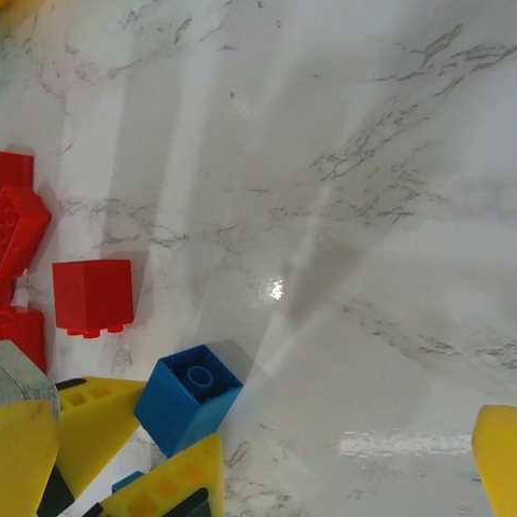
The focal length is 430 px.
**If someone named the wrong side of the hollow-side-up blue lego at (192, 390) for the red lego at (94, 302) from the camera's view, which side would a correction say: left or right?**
left

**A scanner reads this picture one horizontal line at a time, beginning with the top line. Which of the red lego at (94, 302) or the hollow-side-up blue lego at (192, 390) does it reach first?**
the red lego

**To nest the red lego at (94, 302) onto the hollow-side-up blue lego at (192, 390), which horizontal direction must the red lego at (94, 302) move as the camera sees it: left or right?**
right

